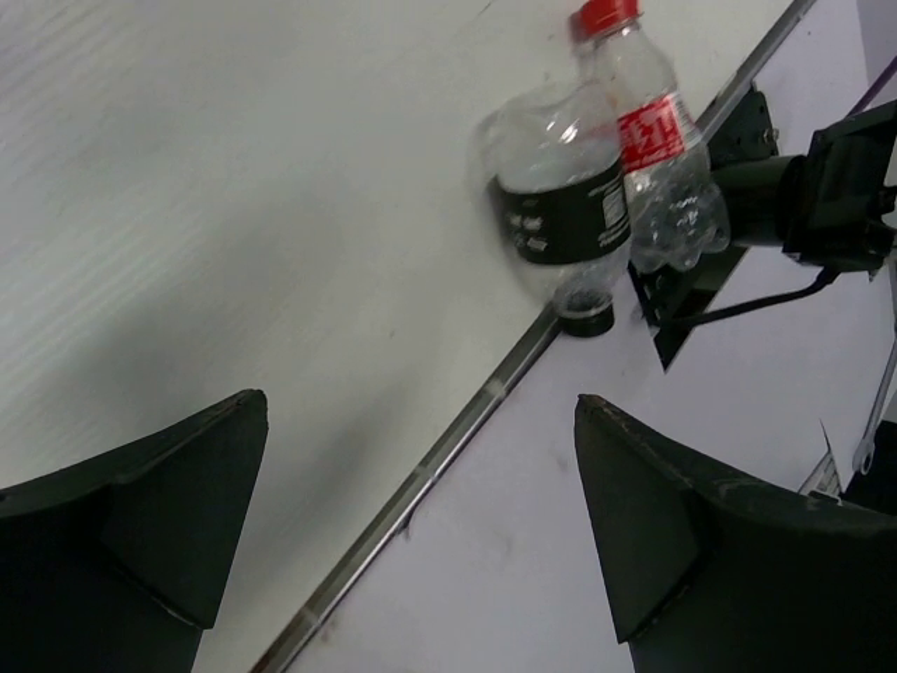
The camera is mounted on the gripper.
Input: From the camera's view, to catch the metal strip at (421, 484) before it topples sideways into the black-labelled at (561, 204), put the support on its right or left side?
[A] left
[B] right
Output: [B]
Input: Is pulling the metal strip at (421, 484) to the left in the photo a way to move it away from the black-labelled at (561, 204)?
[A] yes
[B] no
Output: [A]
